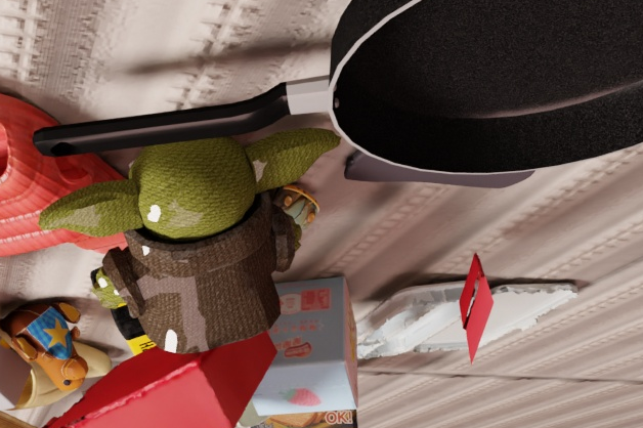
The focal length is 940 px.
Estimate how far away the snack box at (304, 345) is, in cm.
83.7
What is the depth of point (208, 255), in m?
0.542
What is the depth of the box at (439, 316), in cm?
93.1
